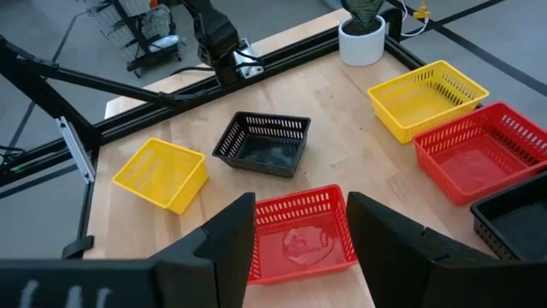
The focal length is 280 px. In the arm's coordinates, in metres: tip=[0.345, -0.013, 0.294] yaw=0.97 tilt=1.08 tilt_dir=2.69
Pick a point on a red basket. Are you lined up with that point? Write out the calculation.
Red basket: at (481, 152)
Where the gripper would land if lowered vertically: below the image
Offset right in the image ≈ 0.238 m
Offset up in the image ≈ 0.221 m
Image right, in the arm's axes = (cos(yaw), sin(yaw)) = (cos(0.97), sin(0.97)) = (0.565, 0.825)
Image up, in the arm's axes = (-sin(yaw), cos(yaw)) = (-0.825, 0.565)
Move = offset right × image right + offset up × image up = 0.238 × (0.565, 0.825) + 0.221 × (-0.825, 0.565) = (-0.048, 0.321) m
Goal = tip + move = (0.345, -0.013) + (-0.048, 0.321) = (0.297, 0.308) m
Length of the move = √((-0.048)² + 0.321²) = 0.325 m
Lined up (within 0.02 m)? 0.325 ≥ 0.02, so no
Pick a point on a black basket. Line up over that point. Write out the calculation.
Black basket: at (261, 145)
Where the gripper would land if lowered vertically: below the image
Offset right in the image ≈ -0.116 m
Offset up in the image ≈ 0.313 m
Image right, in the arm's axes = (cos(yaw), sin(yaw)) = (cos(0.97), sin(0.97)) = (0.565, 0.825)
Image up, in the arm's axes = (-sin(yaw), cos(yaw)) = (-0.825, 0.565)
Move = offset right × image right + offset up × image up = -0.116 × (0.565, 0.825) + 0.313 × (-0.825, 0.565) = (-0.324, 0.081) m
Goal = tip + move = (0.345, -0.013) + (-0.324, 0.081) = (0.021, 0.068) m
Length of the move = √((-0.324)² + 0.081²) = 0.334 m
Lined up before the move (within 0.02 m)? 0.334 ≥ 0.02, so no
